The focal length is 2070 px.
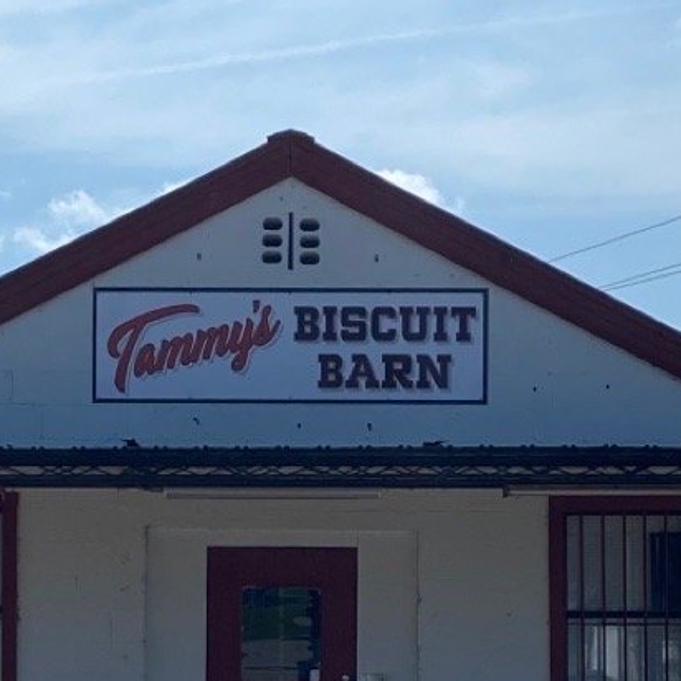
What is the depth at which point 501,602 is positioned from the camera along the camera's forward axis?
531 inches

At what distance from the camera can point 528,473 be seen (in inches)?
486

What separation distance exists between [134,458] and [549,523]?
3132 millimetres

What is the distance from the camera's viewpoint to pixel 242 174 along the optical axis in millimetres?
13518

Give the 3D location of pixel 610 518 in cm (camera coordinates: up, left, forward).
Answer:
(-117, -178, 1364)

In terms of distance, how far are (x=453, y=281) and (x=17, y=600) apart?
3.54 metres

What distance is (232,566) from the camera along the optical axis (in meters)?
13.7

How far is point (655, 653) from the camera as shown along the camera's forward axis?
1355 centimetres

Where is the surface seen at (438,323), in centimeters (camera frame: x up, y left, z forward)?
(11, -64, 1343)

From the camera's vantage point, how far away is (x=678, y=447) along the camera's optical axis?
12.4 meters

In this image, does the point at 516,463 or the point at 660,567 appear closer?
the point at 516,463

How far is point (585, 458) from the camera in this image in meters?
11.6

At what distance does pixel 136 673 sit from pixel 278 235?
3.01 meters

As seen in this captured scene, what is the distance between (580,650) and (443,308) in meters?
2.43

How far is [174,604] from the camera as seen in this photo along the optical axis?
1359 cm

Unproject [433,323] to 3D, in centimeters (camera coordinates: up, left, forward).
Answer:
(11, -61, 1343)

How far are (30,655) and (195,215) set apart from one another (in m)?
3.08

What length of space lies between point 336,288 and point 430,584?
2031mm

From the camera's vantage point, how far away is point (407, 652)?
13.5 m
